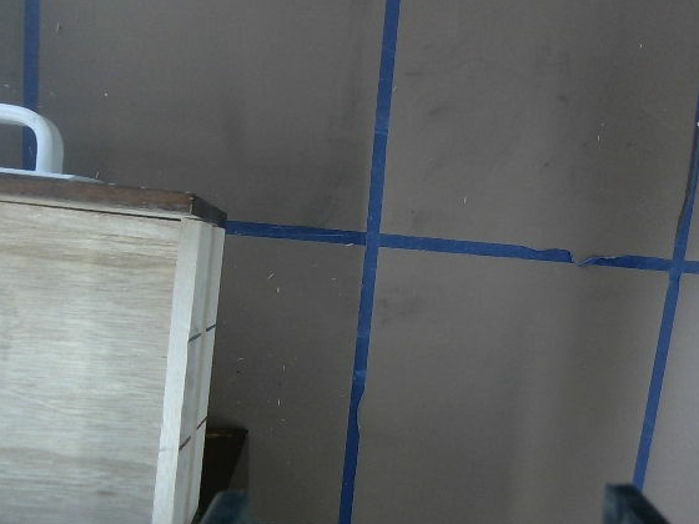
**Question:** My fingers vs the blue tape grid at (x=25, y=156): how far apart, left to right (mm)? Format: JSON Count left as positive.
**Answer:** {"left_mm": 261}

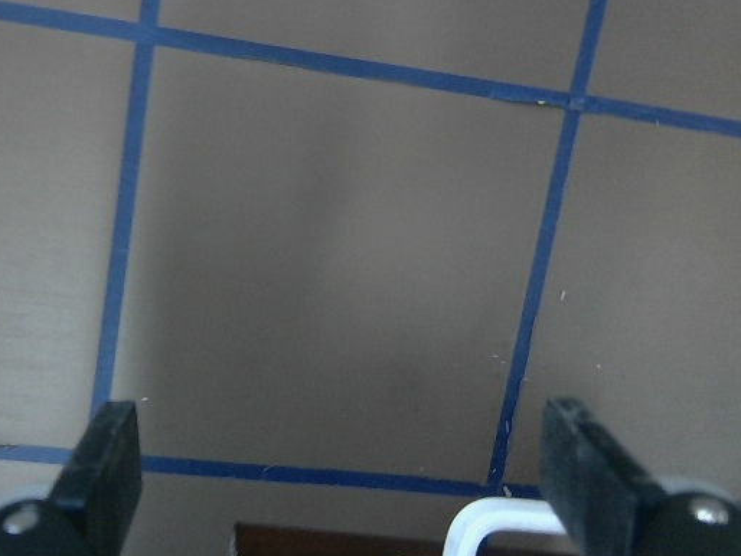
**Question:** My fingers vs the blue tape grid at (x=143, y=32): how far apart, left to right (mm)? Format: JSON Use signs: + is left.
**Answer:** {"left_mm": 94}

